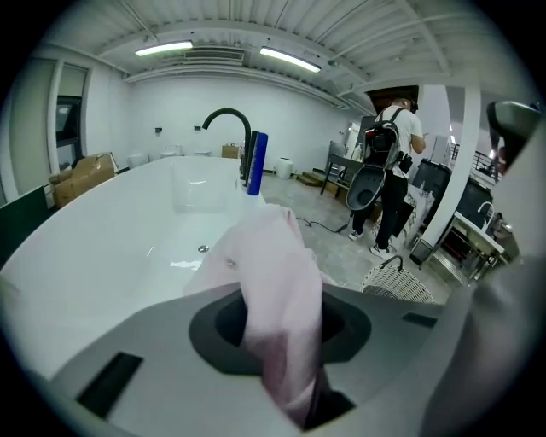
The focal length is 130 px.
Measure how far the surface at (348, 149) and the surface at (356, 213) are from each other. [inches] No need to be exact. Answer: Around 148 in.
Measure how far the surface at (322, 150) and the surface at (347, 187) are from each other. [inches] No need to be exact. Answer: Around 86 in.
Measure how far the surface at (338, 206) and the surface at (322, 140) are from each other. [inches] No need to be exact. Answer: Around 102 in.
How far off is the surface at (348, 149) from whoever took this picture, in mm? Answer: The camera is 3811 mm from the surface at (348, 149).
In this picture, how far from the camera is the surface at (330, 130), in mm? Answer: Close to 3443 mm.
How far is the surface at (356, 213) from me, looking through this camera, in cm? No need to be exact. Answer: 128 cm or so.
